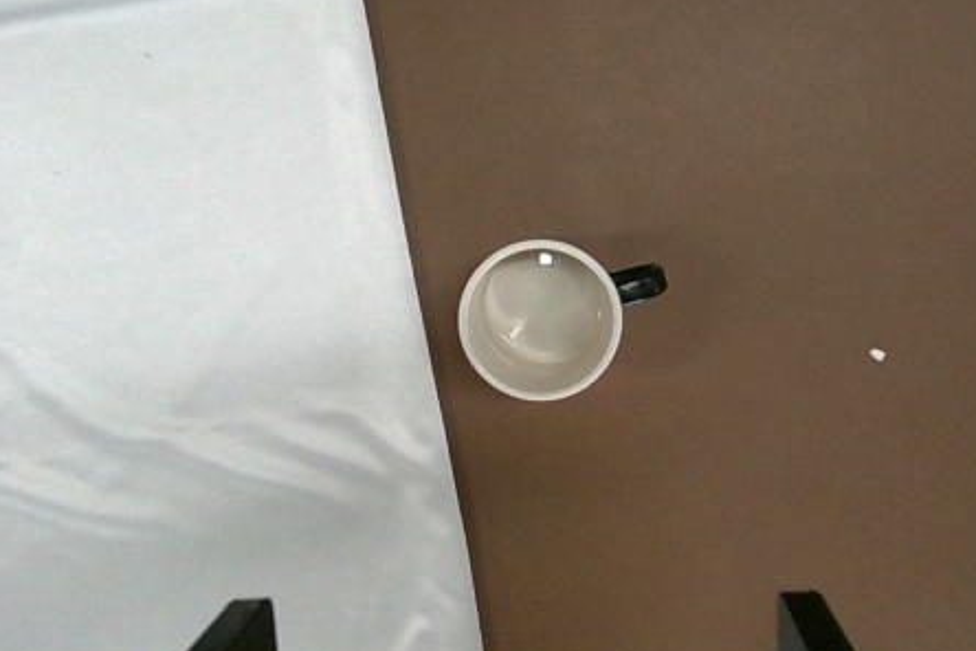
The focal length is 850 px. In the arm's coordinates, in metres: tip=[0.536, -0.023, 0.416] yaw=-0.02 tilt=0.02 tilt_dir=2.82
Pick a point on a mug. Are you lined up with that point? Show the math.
Mug: at (539, 306)
Spot straight below the gripper: (577, 319)
Error right in the picture ≈ -0.025 m
Error up in the picture ≈ 0.008 m
Picture right, in the arm's axes = (cos(yaw), sin(yaw)) = (cos(-0.02), sin(-0.02)) = (1.000, -0.020)
Picture up, in the arm's axes = (-sin(yaw), cos(yaw)) = (0.020, 1.000)
Move = error right × picture right + error up × picture up = -0.025 × (1.000, -0.020) + 0.008 × (0.020, 1.000) = (-0.025, 0.009) m
Goal = tip + move = (0.536, -0.023) + (-0.025, 0.009) = (0.511, -0.014) m
Distance to move = √((-0.025)² + 0.009²) = 0.027 m
Lined up (within 0.02 m)? 0.027 ≥ 0.02, so no
